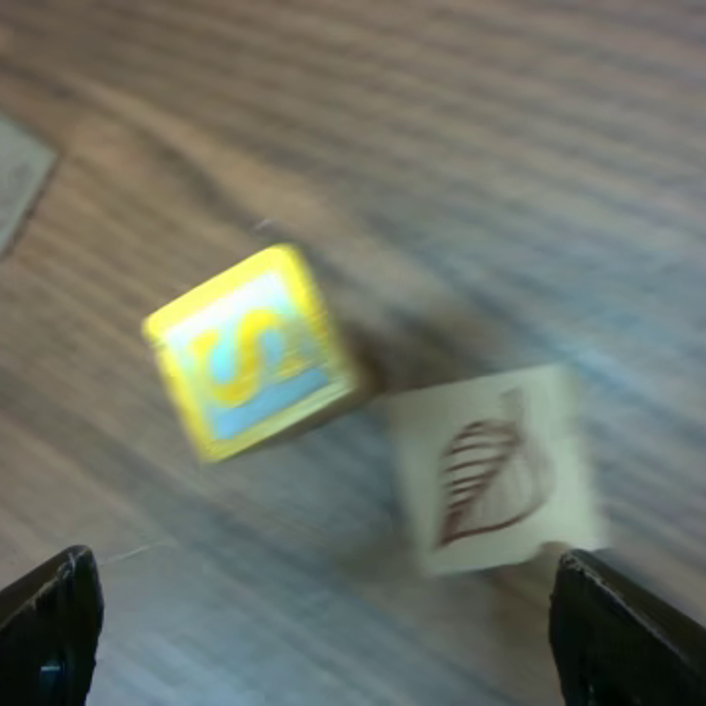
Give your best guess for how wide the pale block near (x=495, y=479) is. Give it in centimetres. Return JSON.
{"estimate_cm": 3.0}

